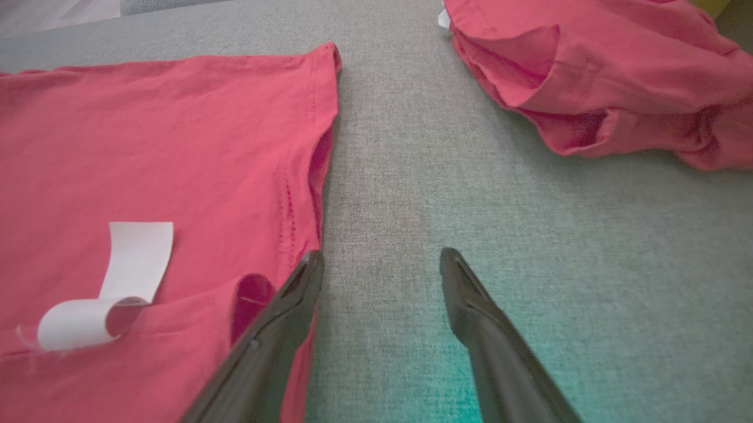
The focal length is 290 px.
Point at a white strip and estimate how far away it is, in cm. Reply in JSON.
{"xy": [74, 322], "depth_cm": 8.6}
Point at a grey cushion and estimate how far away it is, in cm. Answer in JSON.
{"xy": [605, 241], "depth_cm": 11.6}
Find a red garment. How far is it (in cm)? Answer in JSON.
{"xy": [181, 141], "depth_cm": 14.3}
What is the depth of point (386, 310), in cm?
10.5
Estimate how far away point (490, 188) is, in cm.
12.7
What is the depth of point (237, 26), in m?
0.21
